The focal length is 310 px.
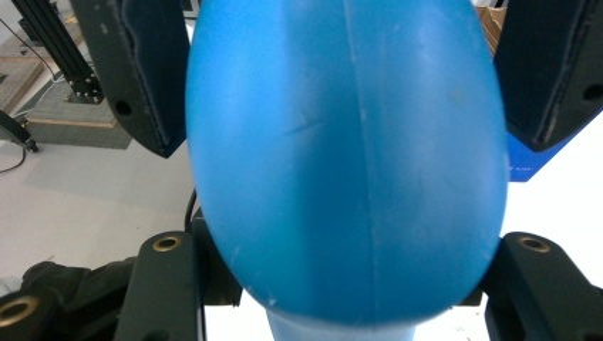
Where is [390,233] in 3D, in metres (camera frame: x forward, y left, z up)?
(0.055, -0.016, -0.011)

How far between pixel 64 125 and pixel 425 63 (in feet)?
5.75

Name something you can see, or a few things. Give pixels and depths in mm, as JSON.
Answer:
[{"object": "bottle", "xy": [349, 164], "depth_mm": 52}]

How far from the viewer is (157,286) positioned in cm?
6.2

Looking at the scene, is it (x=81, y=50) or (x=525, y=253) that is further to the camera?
(x=81, y=50)

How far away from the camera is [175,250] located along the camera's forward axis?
0.245 ft

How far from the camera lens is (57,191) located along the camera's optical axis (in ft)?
3.90

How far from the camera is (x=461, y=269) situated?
60 mm

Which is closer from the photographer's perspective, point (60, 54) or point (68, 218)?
point (68, 218)

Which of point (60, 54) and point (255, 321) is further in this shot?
point (60, 54)

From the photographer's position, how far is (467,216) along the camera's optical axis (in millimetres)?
59

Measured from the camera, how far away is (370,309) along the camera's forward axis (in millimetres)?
57

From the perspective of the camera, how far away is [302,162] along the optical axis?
0.05 m

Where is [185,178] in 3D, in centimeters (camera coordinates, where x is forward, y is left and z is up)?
(122.7, 45.8, -3.3)

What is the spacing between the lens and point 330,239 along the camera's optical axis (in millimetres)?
54

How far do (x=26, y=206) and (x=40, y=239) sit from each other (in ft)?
0.58

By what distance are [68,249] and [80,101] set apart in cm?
77.0

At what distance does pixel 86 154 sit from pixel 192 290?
5.006ft
